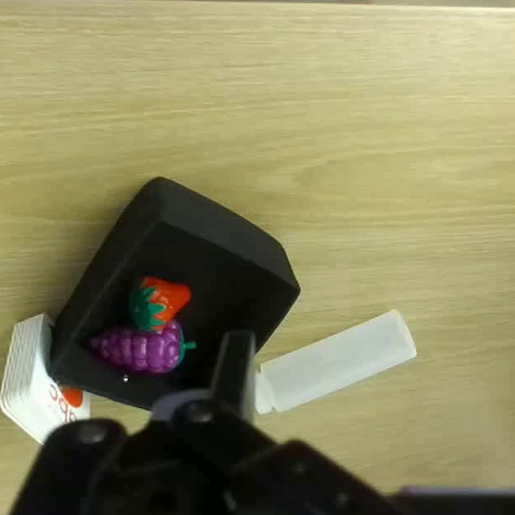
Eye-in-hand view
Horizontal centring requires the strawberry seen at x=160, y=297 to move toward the right.
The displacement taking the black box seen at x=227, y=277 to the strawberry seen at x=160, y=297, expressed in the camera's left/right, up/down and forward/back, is 4.5 cm left, 1.7 cm down and 5.6 cm back.
